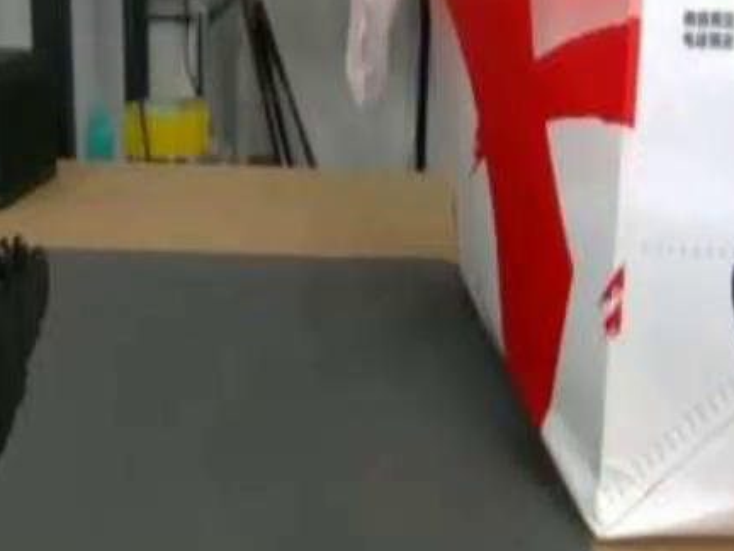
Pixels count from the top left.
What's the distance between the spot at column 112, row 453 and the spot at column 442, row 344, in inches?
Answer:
8.4
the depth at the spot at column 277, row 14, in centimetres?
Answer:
299.8
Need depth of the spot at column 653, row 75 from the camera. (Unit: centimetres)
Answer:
32.7
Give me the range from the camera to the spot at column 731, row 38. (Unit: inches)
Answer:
12.8
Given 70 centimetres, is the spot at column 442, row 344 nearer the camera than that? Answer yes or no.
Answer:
Yes.
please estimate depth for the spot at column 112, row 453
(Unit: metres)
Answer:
0.398
